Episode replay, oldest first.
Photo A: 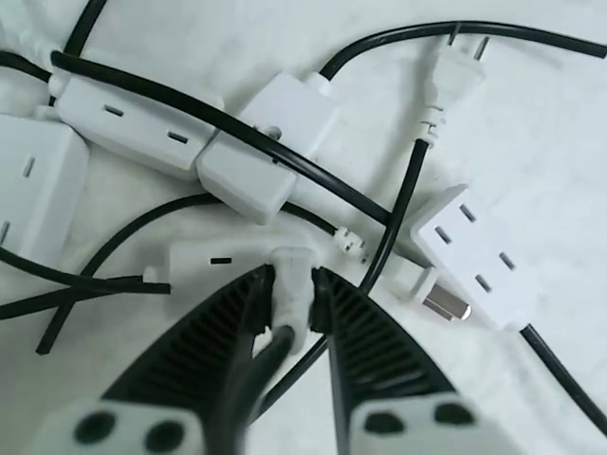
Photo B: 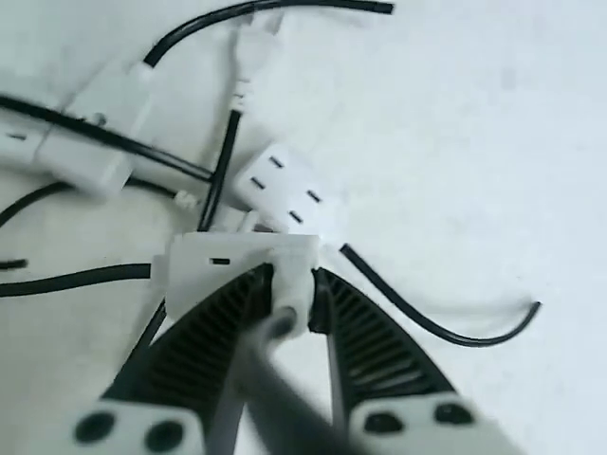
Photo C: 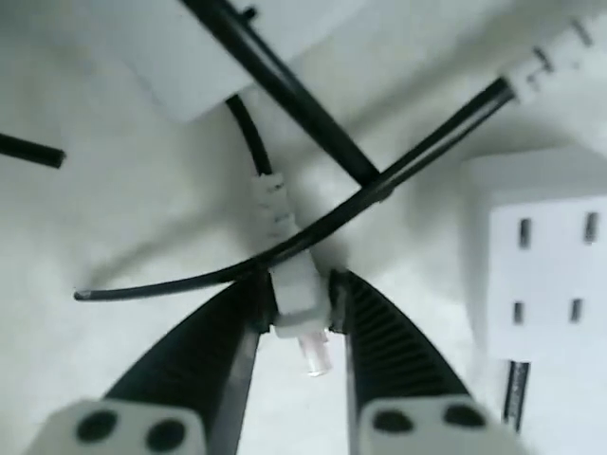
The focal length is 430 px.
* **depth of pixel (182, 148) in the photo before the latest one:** 8 inches
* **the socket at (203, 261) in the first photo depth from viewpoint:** 6 inches
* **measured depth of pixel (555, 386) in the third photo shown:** 5 inches
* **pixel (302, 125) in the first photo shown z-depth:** 6 inches
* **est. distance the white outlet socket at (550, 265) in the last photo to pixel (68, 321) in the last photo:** 5 inches
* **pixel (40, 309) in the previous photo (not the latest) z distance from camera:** 7 inches
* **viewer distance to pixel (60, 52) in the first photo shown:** 5 inches
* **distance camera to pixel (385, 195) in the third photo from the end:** 7 inches
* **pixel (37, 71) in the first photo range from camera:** 6 inches
